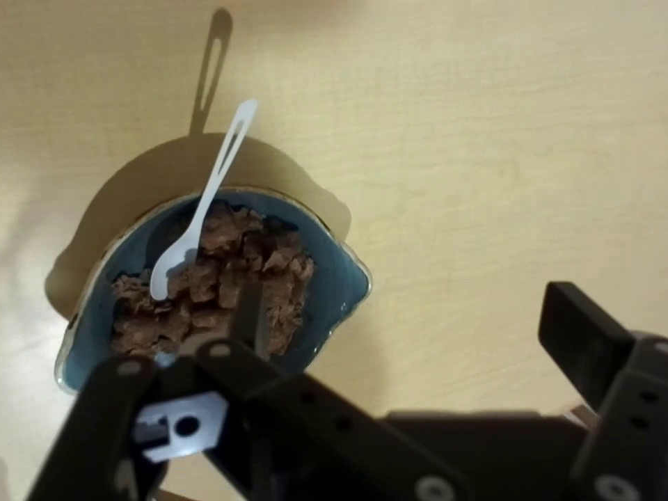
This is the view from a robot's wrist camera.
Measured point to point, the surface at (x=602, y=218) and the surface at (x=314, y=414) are 56.8 cm apart.
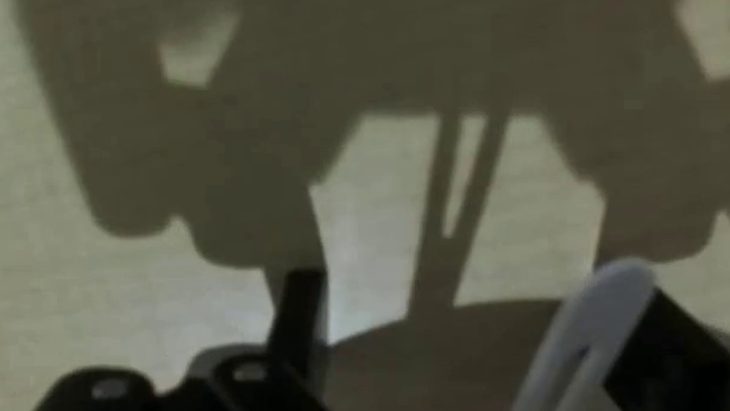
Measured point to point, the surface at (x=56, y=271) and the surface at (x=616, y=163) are 10.4 cm apart.
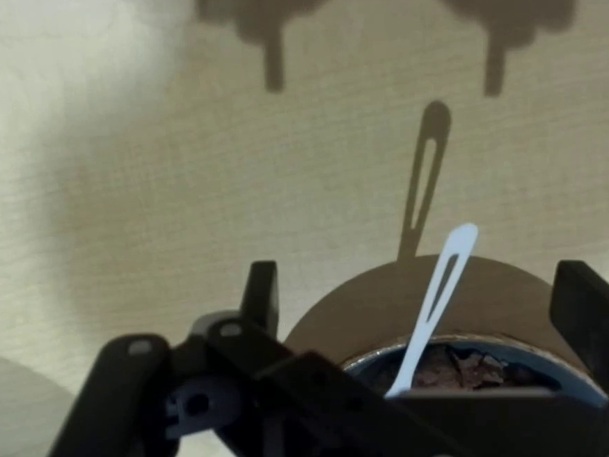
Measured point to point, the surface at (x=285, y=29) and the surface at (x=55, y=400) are 22.6 cm apart.
